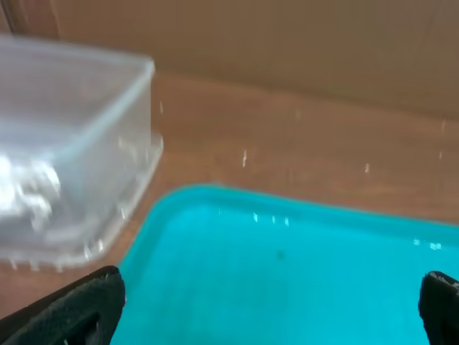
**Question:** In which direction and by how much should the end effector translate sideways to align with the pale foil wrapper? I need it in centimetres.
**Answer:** left by 19.6

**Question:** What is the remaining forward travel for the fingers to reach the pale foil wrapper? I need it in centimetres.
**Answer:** 13.2

